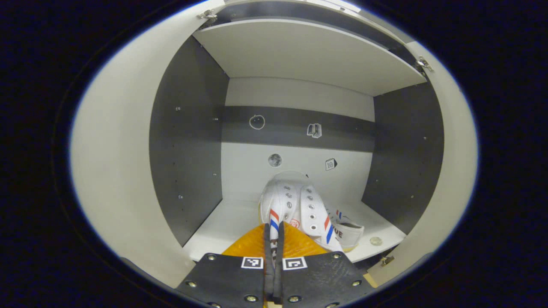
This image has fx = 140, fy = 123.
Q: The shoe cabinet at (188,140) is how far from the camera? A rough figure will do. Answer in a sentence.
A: The z-distance from the camera to the shoe cabinet at (188,140) is 16 cm.
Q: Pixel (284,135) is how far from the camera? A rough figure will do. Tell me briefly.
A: The z-distance from the camera to pixel (284,135) is 29 cm.
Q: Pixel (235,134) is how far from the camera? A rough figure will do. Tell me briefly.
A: The z-distance from the camera to pixel (235,134) is 29 cm.
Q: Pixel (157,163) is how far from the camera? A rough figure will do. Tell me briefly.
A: The z-distance from the camera to pixel (157,163) is 10 cm.
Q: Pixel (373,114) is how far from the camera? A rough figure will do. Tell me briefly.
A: The z-distance from the camera to pixel (373,114) is 27 cm.
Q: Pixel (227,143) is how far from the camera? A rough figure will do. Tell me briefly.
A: The z-distance from the camera to pixel (227,143) is 29 cm.
